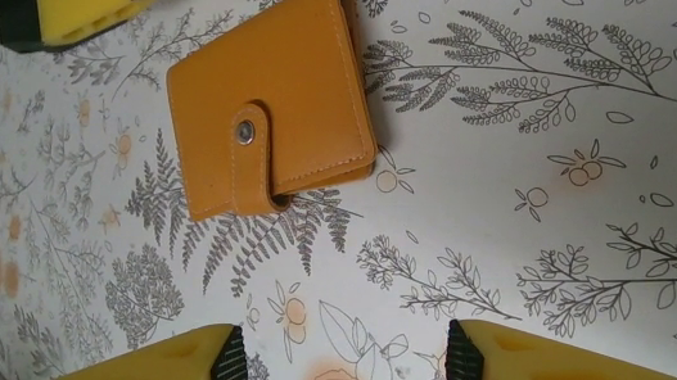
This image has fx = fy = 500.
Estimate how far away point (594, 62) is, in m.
0.138
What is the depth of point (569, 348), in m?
0.076
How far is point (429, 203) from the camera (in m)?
0.167
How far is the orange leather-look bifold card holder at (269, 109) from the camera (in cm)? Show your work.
Actual size ≈ 7.6 cm
Opposite edges: (255, 17), (288, 202)
Apparent size = √((288 - 255)² + (202 - 17)²) = 188 px
Distance from the camera = focal length · actual size / apparent size = 500 · 7.6 / 188 = 20.2 cm
